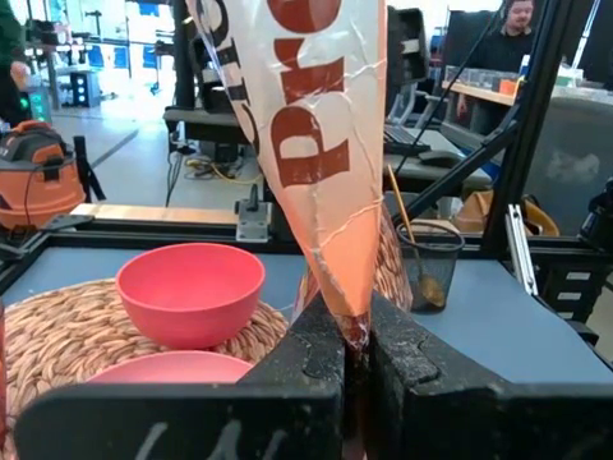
- Say how far the bowl near (190,293) is from the point at (562,326). Round it.
- 49 centimeters
- The point at (570,160) and the bowl near (190,293): which is further from the camera?
- the point at (570,160)
- Which is the more distant of the point at (562,326) and the point at (560,298)?
- the point at (560,298)
- How much depth separates the point at (279,164) from the point at (81,182)? Round it.
- 238 centimeters
- Is the distance from the camera to the point at (256,268) smaller than the distance from the camera to the point at (45,45)? Write 1 for yes and 0 for no.
- 1
